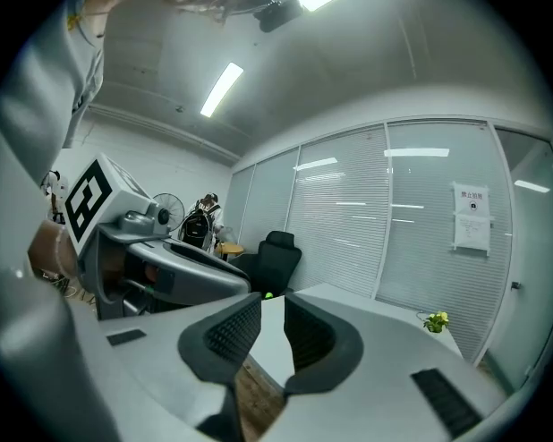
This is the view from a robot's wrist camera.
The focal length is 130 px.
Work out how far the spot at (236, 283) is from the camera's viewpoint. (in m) 0.109 metres
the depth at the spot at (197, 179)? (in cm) 258.1 centimetres
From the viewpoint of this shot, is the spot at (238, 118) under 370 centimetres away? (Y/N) Y
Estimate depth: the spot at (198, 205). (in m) 1.271 metres
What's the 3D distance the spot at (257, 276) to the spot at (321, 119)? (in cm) 209.6 centimetres
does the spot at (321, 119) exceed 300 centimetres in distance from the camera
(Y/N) N
